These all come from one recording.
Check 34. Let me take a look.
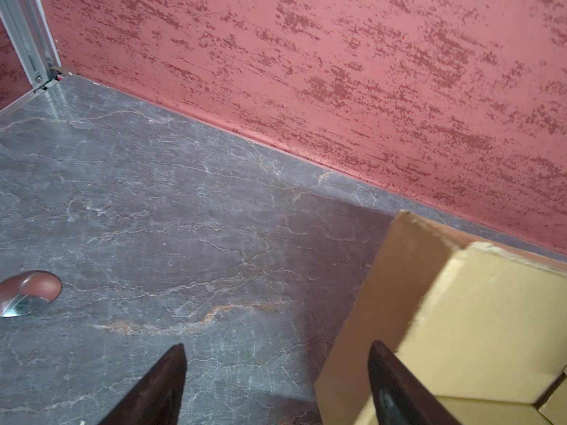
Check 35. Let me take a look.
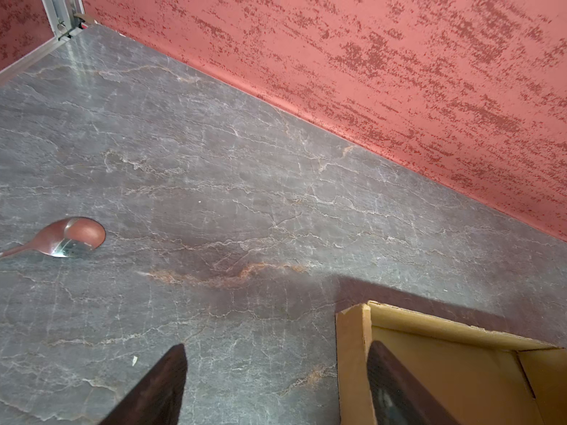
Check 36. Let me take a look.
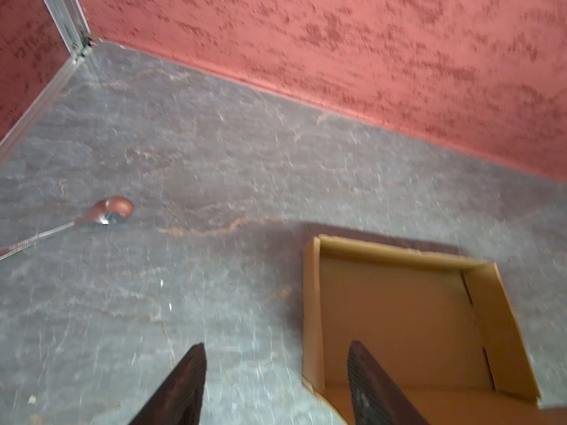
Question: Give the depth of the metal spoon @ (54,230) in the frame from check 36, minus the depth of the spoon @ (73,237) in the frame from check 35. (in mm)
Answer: 86

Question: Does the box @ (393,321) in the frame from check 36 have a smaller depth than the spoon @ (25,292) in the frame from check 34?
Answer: no

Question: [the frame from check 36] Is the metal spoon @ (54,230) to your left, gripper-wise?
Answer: yes

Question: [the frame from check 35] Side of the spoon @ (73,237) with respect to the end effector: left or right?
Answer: left

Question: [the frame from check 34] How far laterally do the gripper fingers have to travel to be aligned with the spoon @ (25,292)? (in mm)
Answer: 213 left

